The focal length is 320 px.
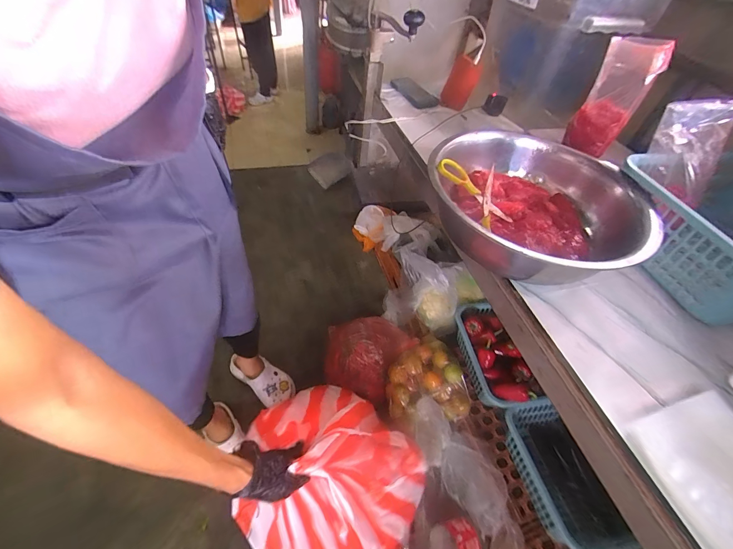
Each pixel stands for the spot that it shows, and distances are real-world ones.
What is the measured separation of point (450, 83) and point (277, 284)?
0.922 meters

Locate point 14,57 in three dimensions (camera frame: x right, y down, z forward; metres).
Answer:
(-0.169, -0.104, 0.153)

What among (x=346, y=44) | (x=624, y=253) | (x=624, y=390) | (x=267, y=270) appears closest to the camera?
(x=624, y=390)

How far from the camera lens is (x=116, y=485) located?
90.3 cm

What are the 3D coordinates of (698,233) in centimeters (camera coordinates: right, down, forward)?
(49.1, -6.0, 47.1)

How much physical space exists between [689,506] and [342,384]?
724 millimetres

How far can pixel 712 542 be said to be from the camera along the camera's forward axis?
310 millimetres

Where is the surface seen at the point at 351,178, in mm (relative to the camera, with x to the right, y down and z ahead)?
(-94, -593, 1957)

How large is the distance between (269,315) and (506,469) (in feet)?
2.923

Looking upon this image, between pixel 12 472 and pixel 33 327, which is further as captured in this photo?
pixel 12 472

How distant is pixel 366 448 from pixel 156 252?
19.12 inches

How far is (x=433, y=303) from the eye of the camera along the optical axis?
3.299 feet

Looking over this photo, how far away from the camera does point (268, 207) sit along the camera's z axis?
5.224ft

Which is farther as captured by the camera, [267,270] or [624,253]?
[267,270]

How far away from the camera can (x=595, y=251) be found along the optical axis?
53.0cm

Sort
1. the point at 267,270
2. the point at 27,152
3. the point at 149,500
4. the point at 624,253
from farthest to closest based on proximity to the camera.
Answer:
the point at 267,270, the point at 149,500, the point at 624,253, the point at 27,152

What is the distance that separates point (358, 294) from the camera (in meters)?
1.302

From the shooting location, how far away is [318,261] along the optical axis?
4.642 ft

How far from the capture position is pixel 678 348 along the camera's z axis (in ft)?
1.522

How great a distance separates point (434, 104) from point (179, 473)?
3.255 ft

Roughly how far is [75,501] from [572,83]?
1651mm

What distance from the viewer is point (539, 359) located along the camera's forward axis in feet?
1.540

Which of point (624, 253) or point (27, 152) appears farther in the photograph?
point (624, 253)
